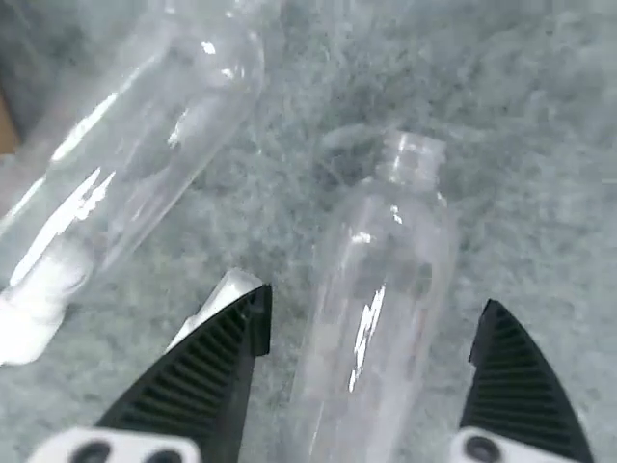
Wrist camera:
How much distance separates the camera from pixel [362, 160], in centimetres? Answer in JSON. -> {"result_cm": 15.3}
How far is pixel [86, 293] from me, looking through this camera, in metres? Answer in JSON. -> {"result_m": 0.167}
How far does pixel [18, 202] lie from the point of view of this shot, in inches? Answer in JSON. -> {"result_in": 6.1}
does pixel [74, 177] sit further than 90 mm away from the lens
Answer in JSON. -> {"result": true}
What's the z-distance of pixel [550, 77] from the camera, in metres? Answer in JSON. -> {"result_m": 0.146}
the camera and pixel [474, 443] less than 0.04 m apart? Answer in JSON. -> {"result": false}
